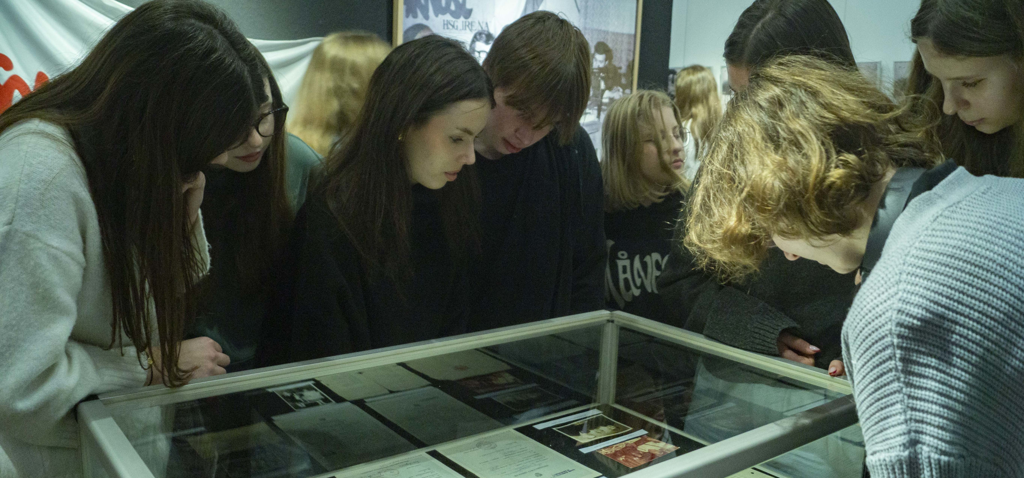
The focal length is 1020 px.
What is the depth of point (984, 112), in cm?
194.7
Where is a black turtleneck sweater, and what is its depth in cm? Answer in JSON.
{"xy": [355, 299], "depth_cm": 219.9}
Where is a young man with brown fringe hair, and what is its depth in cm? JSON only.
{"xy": [538, 180], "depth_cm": 258.0}
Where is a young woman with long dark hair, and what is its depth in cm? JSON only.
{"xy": [389, 214], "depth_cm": 222.5}
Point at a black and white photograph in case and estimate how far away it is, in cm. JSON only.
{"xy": [301, 395], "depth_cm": 177.3}
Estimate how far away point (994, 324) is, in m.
1.285
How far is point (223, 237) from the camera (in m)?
2.153
